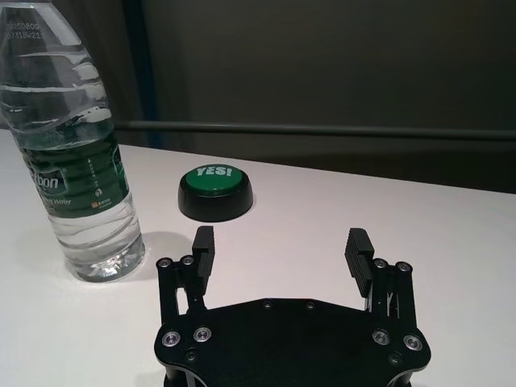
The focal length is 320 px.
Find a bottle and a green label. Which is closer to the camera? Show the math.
Bottle: at (56, 113), depth ≈ 20.4 cm
Green label: at (79, 181), depth ≈ 22.6 cm
Depths: 20.4 < 22.6
Closer: bottle
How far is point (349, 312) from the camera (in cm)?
11.0
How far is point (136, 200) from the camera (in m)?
0.415
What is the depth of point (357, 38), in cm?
64.1
